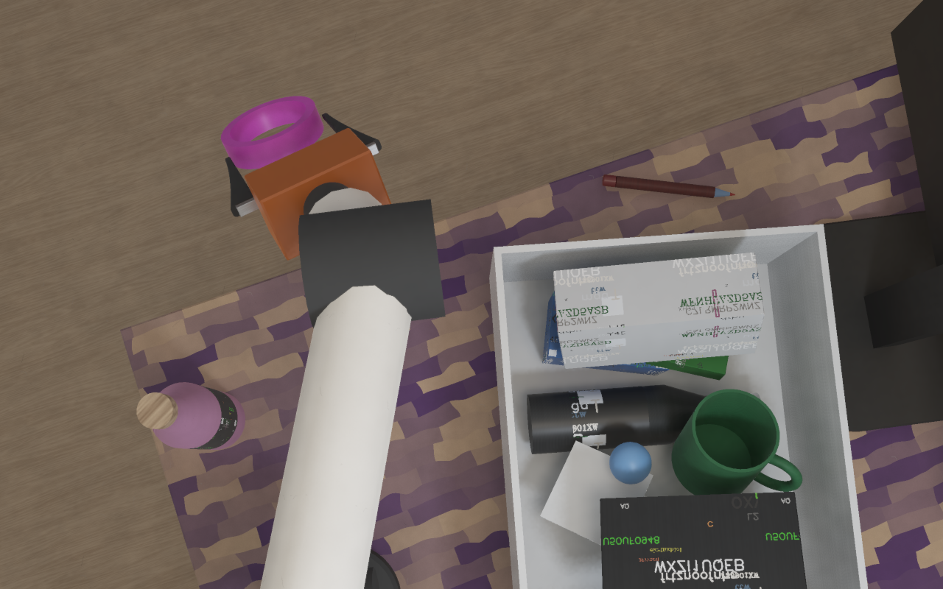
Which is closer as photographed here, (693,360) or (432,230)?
(432,230)

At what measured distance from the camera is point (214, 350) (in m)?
1.154

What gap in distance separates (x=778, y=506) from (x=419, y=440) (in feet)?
1.209

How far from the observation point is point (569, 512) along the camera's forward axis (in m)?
1.060

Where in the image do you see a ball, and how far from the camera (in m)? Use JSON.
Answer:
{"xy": [630, 463], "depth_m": 1.030}

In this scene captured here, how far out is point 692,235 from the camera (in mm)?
1002

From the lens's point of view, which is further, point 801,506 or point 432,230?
point 801,506

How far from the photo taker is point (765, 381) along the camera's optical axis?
3.774 ft

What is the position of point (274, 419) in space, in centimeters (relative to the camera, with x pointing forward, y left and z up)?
(114.4, 20.3, -12.9)

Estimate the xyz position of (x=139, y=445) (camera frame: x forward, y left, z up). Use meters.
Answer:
(2.007, 0.601, -0.273)

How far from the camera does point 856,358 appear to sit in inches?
45.19

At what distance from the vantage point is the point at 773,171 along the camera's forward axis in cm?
118.7

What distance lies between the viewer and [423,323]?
3.805 feet

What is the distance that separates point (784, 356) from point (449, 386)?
1.129 ft

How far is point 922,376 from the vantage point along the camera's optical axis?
3.758 feet

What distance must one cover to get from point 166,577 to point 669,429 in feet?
3.973

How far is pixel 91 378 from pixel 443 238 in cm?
110.0

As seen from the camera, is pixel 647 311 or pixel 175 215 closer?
pixel 647 311
